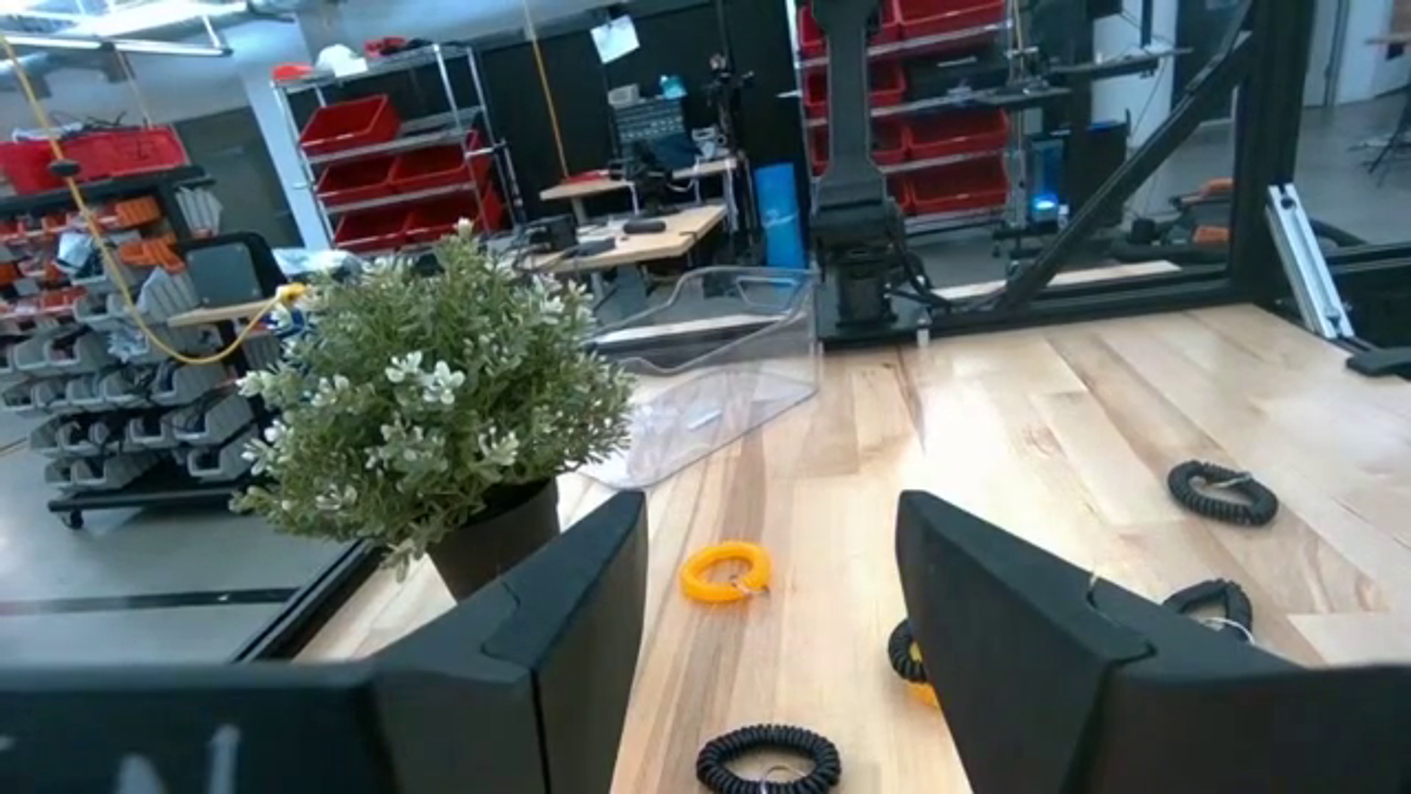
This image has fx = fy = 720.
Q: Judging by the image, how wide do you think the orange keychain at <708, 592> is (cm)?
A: About 5.5 centimeters, judging by the image.
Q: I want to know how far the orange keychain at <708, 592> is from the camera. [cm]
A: Estimated at 41.5 centimeters.
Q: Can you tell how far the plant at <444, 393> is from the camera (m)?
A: 0.315 meters from the camera.
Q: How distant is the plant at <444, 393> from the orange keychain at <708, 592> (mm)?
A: I'd say 191 millimeters.
